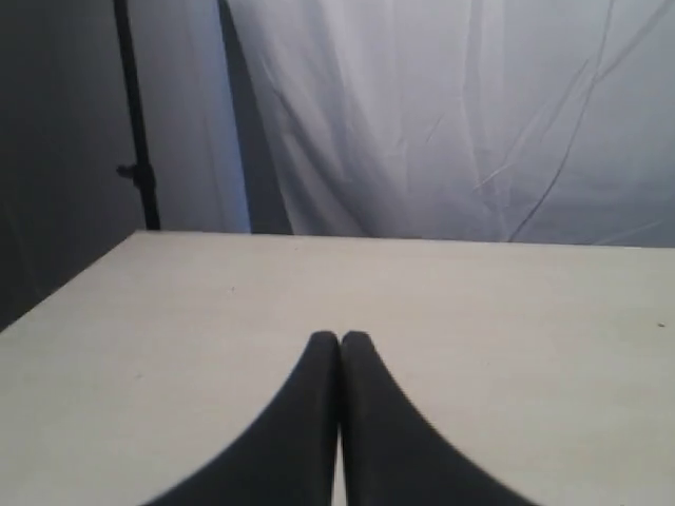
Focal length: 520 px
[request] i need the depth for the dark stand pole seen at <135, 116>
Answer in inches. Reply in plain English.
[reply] The dark stand pole seen at <135, 116> appears at a camera distance of 28 inches.
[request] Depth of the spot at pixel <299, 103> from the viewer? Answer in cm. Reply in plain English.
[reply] The spot at pixel <299, 103> appears at a camera distance of 75 centimetres.
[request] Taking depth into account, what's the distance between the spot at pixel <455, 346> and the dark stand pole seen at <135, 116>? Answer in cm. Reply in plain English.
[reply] The real-world distance between the spot at pixel <455, 346> and the dark stand pole seen at <135, 116> is approximately 53 centimetres.
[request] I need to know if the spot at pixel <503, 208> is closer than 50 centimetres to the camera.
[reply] Nope
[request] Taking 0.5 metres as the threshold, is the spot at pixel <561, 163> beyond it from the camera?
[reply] Yep
